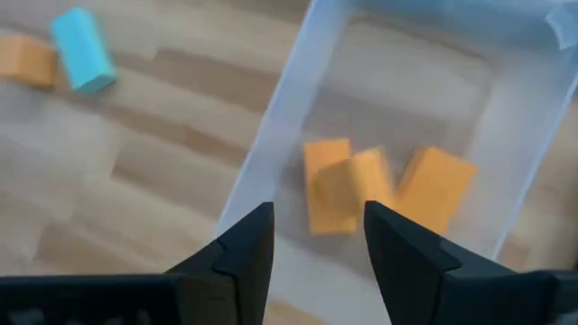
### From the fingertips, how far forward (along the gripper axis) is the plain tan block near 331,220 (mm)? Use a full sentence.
Moving straight along its axis, the tool tip reaches the level of the plain tan block near 331,220 after 71 mm.

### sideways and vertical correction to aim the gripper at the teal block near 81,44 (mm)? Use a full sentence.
To face the teal block near 81,44 head-on, the hand should translate 180 mm to the left and 64 mm up.

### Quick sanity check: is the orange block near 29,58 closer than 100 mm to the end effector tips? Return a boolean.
false

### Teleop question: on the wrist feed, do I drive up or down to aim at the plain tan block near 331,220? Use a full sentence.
In this camera frame, the fingers aim at the plain tan block near 331,220 once they move down.

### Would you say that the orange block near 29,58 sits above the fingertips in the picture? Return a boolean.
True.

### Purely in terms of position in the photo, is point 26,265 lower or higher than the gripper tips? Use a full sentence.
Point 26,265 is lower in the photo.

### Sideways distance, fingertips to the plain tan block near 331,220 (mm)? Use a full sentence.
The left/right displacement of the plain tan block near 331,220 relative to the tool tip is 14 mm to the right.

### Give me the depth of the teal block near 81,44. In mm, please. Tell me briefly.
The depth of the teal block near 81,44 is 230 mm.

